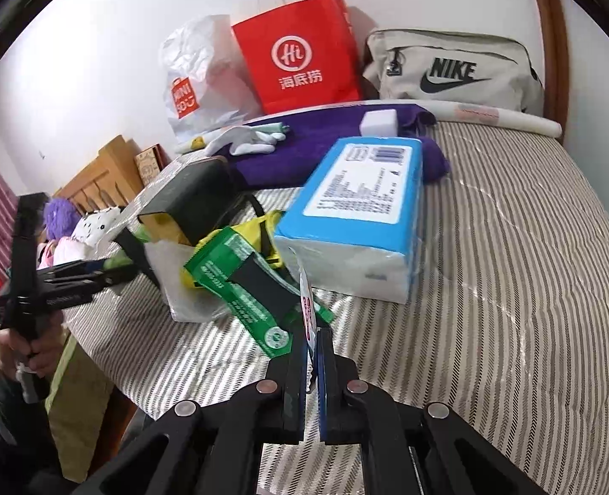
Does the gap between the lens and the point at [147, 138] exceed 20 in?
yes

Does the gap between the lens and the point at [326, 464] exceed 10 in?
no

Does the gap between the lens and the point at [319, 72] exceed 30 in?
no

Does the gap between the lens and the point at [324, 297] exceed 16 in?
no

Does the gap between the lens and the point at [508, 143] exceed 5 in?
yes

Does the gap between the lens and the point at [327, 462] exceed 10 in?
no

